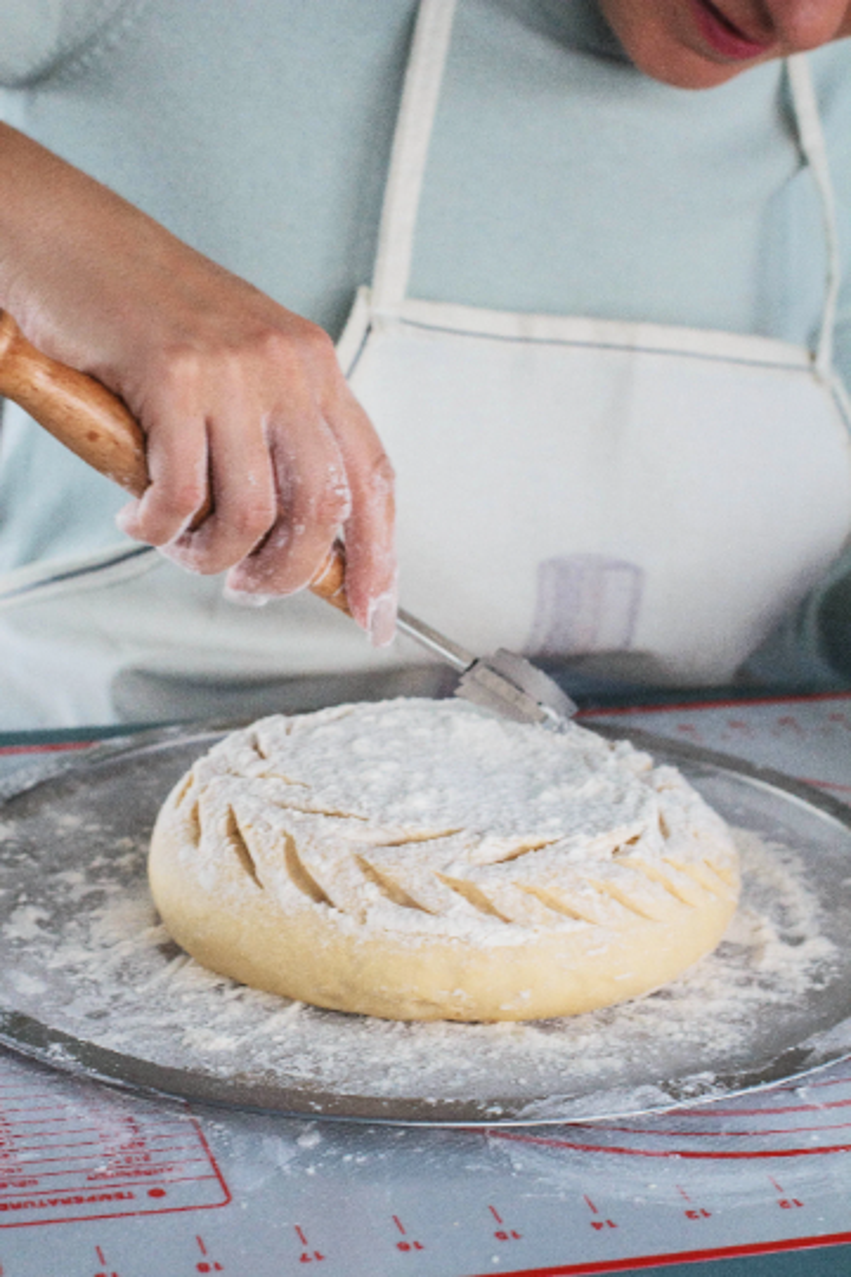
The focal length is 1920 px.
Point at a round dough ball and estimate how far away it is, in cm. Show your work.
Position in the image: (438, 866)
Edge pixels: (154, 847), (736, 880)
Span in the image = √((736 − 154)² + (880 − 847)²) = 583 px
Real span ≈ 18.3 cm
Distance from the camera = focal length × real span / span in the image = 1920 × 18.3 / 583 = 60.3 cm
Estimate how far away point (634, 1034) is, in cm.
58.0
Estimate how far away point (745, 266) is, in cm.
85.0
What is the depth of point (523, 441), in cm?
81.7
